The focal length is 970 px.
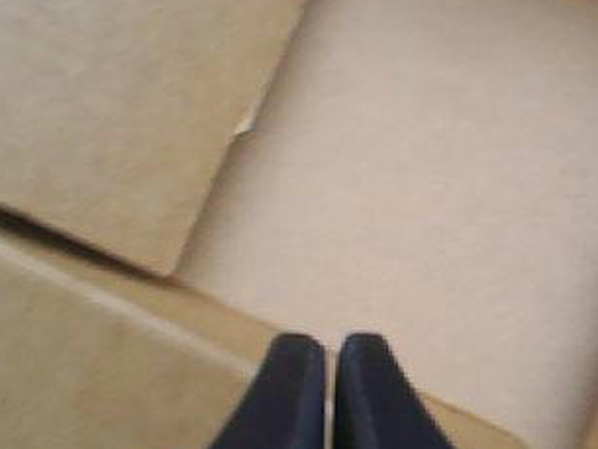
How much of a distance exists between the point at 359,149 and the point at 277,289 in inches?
2.51

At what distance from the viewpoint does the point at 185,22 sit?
319mm

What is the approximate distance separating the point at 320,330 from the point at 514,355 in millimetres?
73

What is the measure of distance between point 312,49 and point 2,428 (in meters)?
0.209

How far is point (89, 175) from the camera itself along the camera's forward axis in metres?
0.305

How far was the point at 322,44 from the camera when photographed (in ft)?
1.287

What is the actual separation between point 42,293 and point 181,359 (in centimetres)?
3.9

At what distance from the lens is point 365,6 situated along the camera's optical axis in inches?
15.50

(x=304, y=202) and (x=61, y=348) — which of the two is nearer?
(x=61, y=348)

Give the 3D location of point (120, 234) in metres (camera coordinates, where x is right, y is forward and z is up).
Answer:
(-0.059, 0.322, -0.003)

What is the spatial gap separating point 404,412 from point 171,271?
255 mm

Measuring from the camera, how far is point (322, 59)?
1.283 ft

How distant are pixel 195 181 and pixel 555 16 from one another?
163mm

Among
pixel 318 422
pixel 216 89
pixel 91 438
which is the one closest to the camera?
pixel 318 422

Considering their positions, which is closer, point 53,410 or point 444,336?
point 53,410

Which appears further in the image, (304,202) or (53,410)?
(304,202)

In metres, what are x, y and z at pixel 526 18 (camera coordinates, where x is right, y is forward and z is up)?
(0.093, 0.388, 0.084)

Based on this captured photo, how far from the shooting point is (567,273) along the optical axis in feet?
1.209

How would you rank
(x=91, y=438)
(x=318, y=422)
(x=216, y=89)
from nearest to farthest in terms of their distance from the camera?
1. (x=318, y=422)
2. (x=91, y=438)
3. (x=216, y=89)

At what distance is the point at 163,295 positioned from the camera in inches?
12.31

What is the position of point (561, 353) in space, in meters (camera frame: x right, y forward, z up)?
(0.098, 0.364, -0.048)

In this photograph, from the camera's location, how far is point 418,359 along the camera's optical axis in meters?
0.367

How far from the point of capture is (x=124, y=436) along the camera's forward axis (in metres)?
0.239
